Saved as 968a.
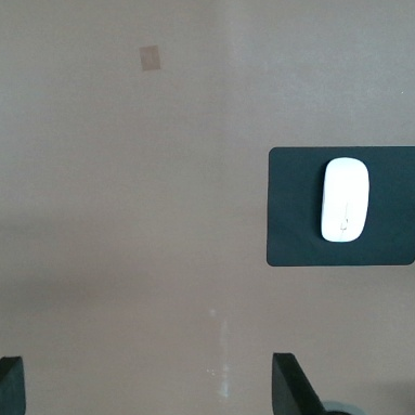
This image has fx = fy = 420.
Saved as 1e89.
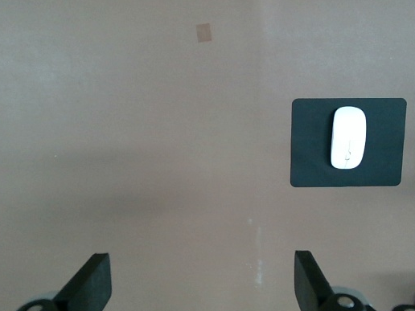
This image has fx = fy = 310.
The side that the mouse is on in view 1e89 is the right.
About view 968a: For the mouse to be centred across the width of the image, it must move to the left.
